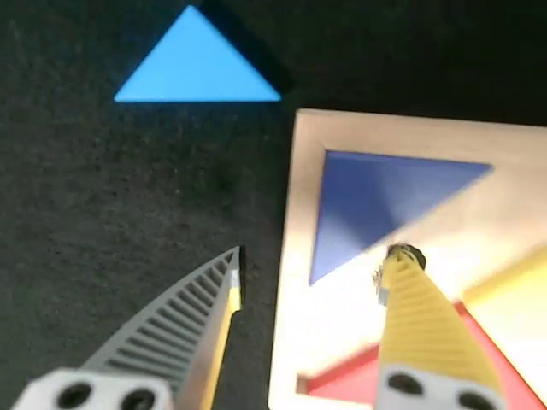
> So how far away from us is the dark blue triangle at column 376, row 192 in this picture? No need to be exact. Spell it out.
twelve centimetres
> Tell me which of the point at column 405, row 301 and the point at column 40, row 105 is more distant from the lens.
the point at column 40, row 105
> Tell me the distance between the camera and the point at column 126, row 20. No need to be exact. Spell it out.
eleven centimetres
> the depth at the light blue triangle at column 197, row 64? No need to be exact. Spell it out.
eleven centimetres
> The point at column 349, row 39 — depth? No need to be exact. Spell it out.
eleven centimetres
